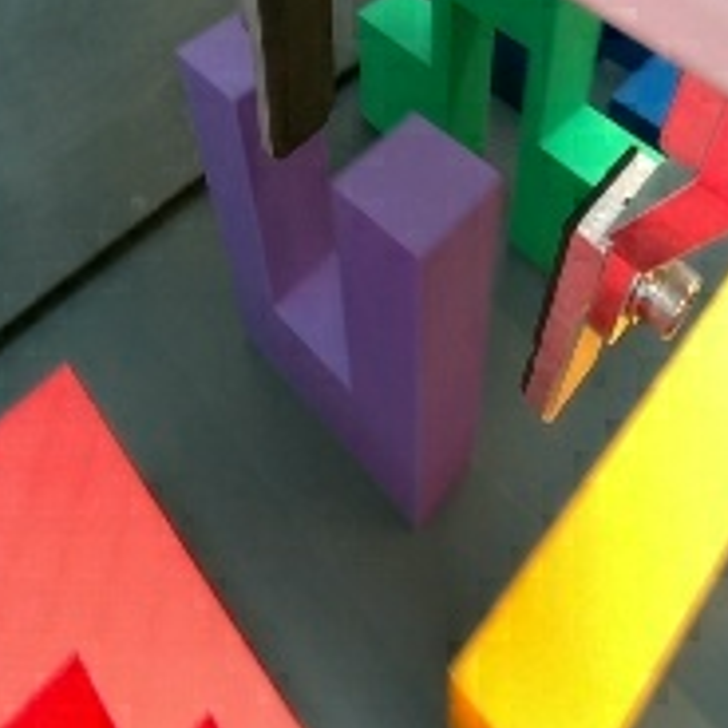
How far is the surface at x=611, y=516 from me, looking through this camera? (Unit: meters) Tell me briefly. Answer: Measured from the camera, the surface at x=611, y=516 is 0.174 m away.
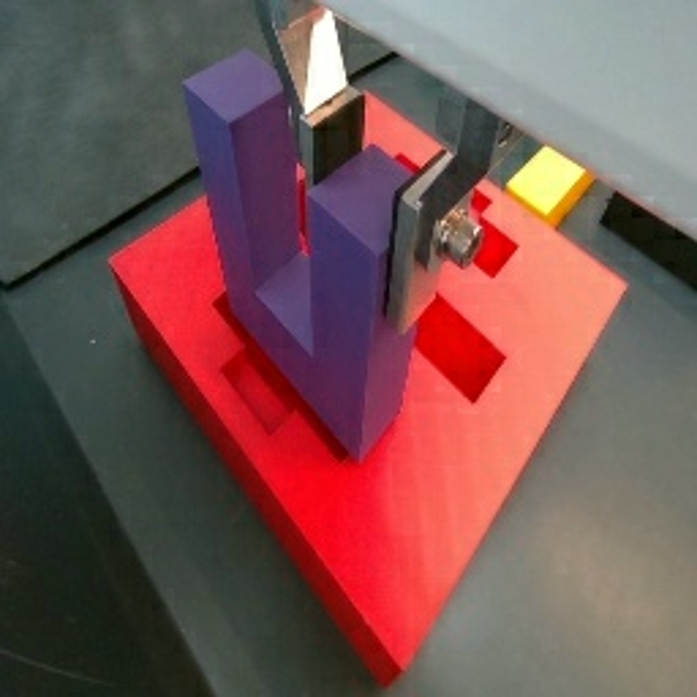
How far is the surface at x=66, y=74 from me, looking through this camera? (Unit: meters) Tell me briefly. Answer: Measured from the camera, the surface at x=66, y=74 is 0.316 m away.
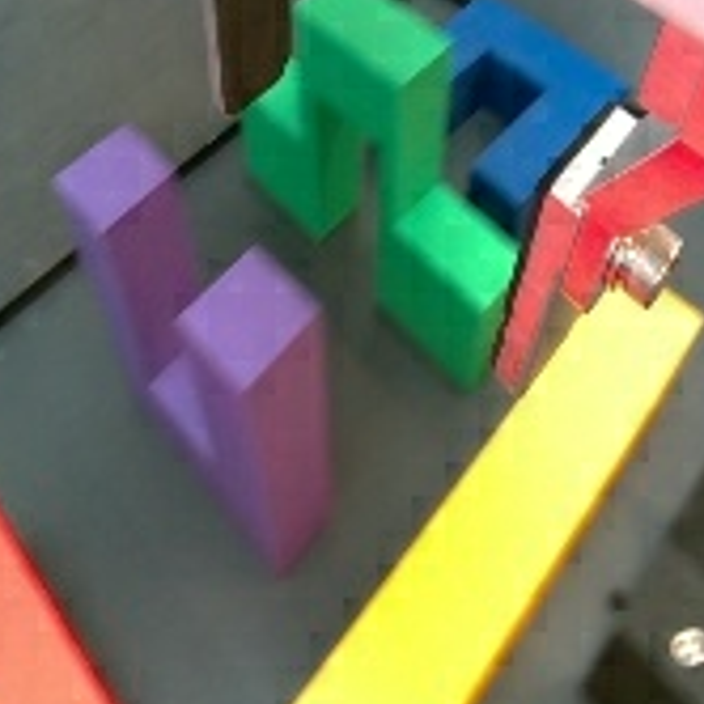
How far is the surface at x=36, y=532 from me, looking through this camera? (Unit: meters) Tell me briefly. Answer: Measured from the camera, the surface at x=36, y=532 is 0.271 m away.
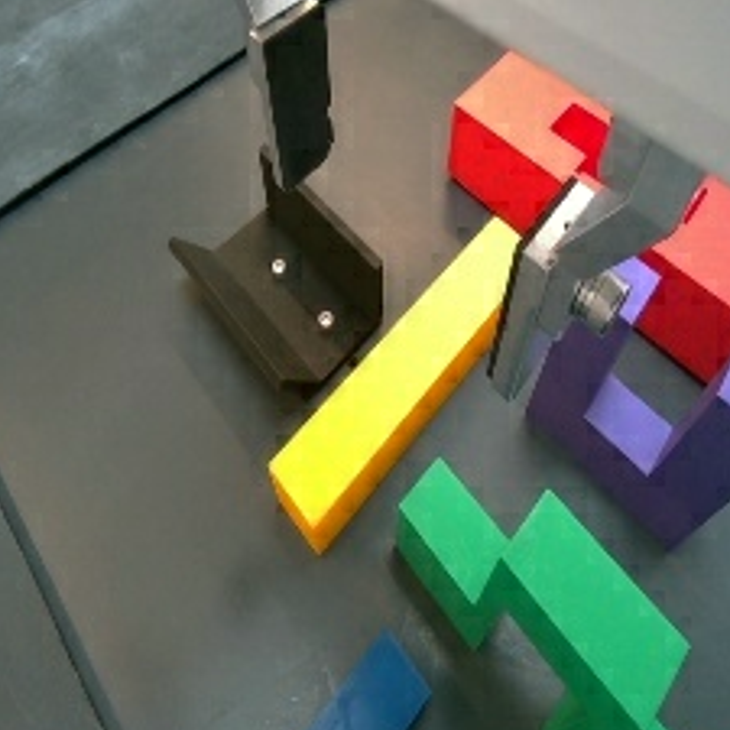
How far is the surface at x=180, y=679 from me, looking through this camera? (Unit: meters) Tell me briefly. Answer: Measured from the camera, the surface at x=180, y=679 is 0.261 m away.
